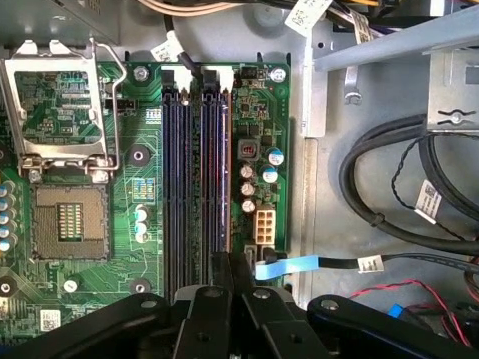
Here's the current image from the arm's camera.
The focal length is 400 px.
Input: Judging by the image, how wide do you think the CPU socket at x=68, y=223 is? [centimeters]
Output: 4.1
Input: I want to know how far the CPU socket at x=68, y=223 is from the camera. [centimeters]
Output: 21.5
